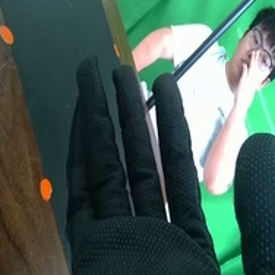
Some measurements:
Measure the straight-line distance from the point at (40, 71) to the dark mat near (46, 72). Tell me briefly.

Somewhere around 0.8 centimetres.

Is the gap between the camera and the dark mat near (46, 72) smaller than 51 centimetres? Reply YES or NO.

YES.

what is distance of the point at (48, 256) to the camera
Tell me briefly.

Roughly 15.5 centimetres from the viewpoint.

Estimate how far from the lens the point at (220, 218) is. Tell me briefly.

149.0 centimetres, roughly.

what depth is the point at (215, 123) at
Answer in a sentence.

That's 76.5 centimetres.

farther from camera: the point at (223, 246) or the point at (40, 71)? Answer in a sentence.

The point at (223, 246) is further away.

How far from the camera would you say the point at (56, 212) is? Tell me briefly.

Looks like 17.2 centimetres.

